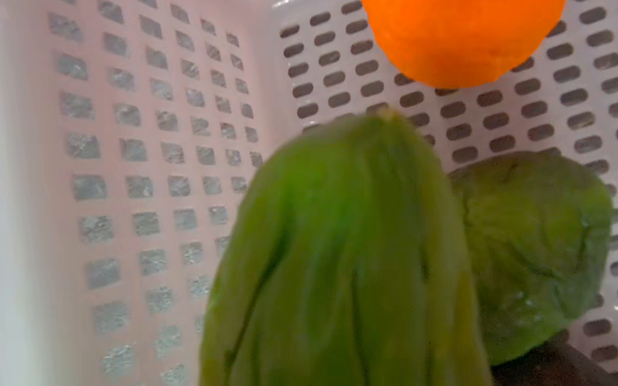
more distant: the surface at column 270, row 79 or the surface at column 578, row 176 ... the surface at column 270, row 79
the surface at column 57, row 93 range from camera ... 10.4 cm
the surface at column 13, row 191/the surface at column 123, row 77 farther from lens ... the surface at column 123, row 77
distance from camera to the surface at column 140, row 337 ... 10.6 cm
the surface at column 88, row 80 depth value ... 11.1 cm
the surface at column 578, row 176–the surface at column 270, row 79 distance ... 13.2 cm
